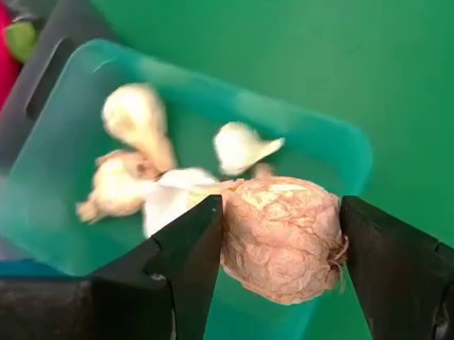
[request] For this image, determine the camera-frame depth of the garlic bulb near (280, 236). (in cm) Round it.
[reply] 9 cm
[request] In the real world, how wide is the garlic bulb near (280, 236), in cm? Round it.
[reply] 3 cm
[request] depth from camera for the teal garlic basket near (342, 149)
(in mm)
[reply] 218 mm
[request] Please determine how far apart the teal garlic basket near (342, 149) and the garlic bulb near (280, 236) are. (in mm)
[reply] 140 mm
